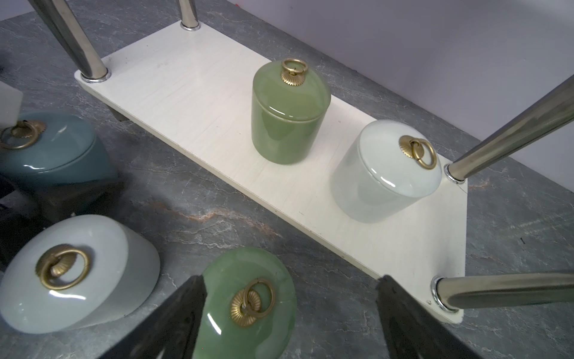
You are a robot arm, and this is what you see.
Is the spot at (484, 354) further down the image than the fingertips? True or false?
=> true
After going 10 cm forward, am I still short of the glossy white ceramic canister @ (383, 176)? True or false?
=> false
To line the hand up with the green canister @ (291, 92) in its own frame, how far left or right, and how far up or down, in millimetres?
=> right by 1 mm and up by 69 mm
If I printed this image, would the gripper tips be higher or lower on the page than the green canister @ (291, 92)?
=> lower
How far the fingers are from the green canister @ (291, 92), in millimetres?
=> about 141 mm
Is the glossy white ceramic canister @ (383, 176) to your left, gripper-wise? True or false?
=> false
